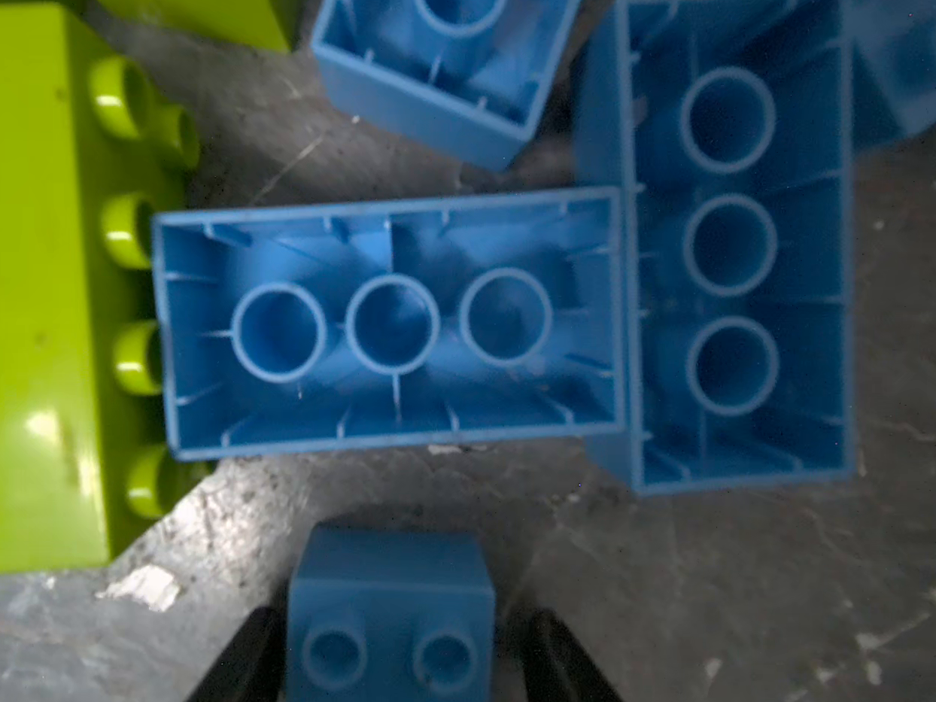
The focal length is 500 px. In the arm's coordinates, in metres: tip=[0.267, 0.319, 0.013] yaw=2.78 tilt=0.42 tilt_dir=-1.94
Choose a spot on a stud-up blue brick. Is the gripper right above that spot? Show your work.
Stud-up blue brick: at (391, 672)
Going straight down, the gripper lands at: (400, 630)
Offset right in the picture: about -0.001 m
Offset up in the picture: about 0.005 m, ignoring height (the point only appears below the landing spot because of the viewpoint)
Picture right, in the arm's axes = (cos(yaw), sin(yaw)) = (cos(2.78), sin(2.78)) = (-0.935, 0.354)
Picture up, in the arm's axes = (-sin(yaw), cos(yaw)) = (-0.354, -0.935)
Move = offset right * picture right + offset up * picture up = -0.001 * (-0.935, 0.354) + 0.005 * (-0.354, -0.935) = (-0.001, -0.005) m
New position = tip + move = (0.267, 0.319) + (-0.001, -0.005) = (0.266, 0.314) m
Length of the move = sqrt((-0.001)^2 + (-0.005)^2) = 0.005 m
Lined up (within 0.02 m)? 0.005 < 0.02, so yes
